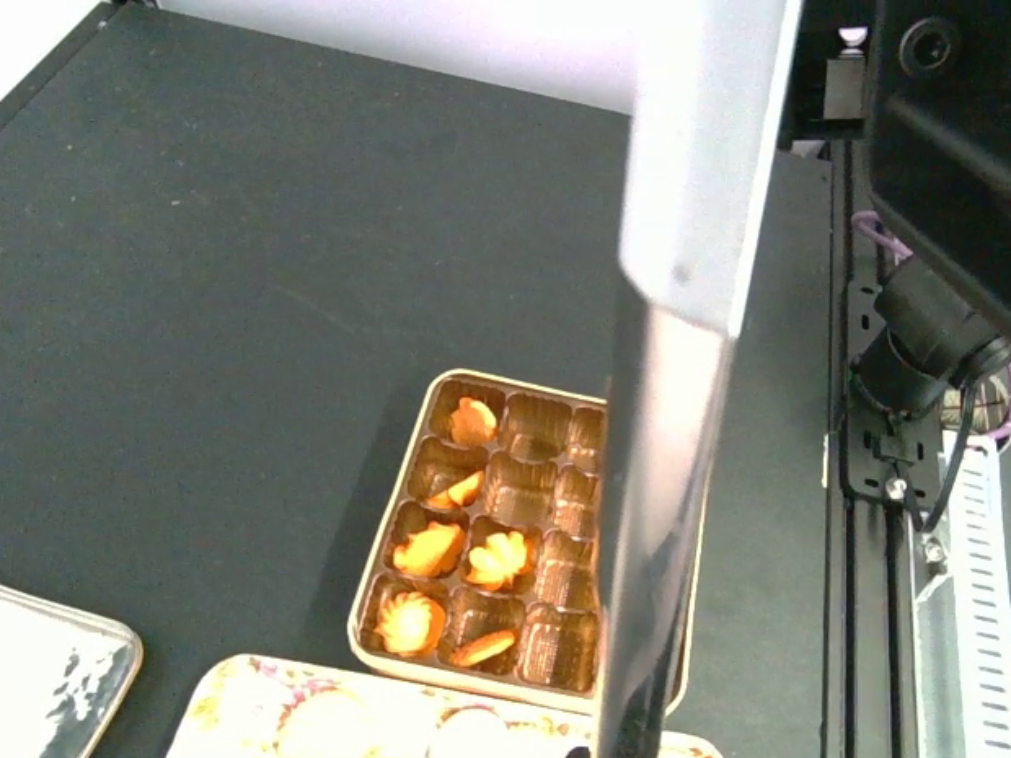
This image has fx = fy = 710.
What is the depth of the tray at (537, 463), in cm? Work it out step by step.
Real span ≈ 18.3 cm
Edges: (466, 689), (524, 383)
Span in the image = √((524 - 466)² + (689 - 383)²) = 311 px
Depth = focal length × real span / span in the image = 710 × 18.3 / 311 = 41.8 cm
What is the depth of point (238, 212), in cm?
55.9
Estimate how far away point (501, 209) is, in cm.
59.8
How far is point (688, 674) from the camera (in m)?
0.430
